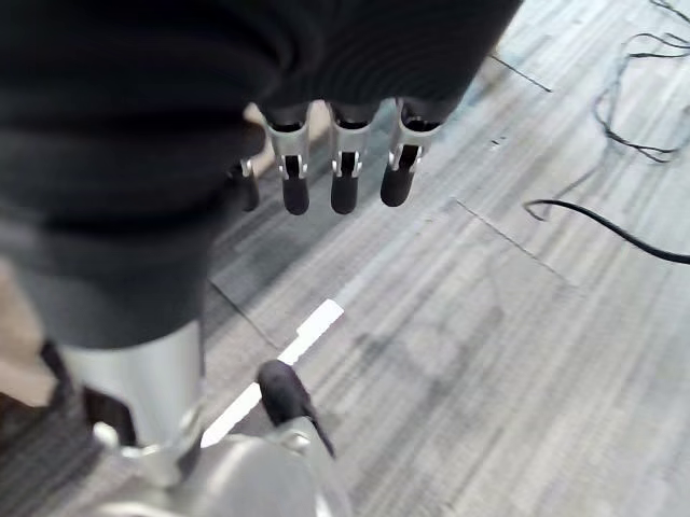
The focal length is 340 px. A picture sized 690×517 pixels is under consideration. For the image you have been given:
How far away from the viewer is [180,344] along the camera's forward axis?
69mm

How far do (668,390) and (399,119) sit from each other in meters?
0.717

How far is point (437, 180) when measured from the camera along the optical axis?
707 mm

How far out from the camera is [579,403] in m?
0.541

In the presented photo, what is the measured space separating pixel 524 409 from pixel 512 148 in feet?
1.795

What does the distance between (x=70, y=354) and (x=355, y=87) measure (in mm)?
76

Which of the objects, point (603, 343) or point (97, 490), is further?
point (603, 343)

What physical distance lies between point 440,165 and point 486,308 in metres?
0.323

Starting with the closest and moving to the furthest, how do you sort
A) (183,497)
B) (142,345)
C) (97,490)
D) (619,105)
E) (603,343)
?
(142,345) < (183,497) < (97,490) < (603,343) < (619,105)

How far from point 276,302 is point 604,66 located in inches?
40.41

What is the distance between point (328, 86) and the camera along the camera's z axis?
0.069 metres

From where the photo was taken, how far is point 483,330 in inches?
22.95

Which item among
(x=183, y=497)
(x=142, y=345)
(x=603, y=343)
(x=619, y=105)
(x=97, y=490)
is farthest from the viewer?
(x=619, y=105)

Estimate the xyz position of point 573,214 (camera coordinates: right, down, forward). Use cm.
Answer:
(47.5, -12.7, 68.4)

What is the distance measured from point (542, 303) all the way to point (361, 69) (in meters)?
0.657

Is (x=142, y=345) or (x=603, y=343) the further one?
(x=603, y=343)

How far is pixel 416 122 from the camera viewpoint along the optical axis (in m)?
0.125

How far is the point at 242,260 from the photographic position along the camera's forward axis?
0.619 metres

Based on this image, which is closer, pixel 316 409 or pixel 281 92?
pixel 281 92

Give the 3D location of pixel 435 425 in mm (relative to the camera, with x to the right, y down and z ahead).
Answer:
(150, 229, 522)

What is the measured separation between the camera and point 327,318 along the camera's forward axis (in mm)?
582

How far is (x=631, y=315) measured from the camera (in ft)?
1.981

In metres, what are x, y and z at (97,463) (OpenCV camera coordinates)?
(-0.348, 0.270, 0.490)
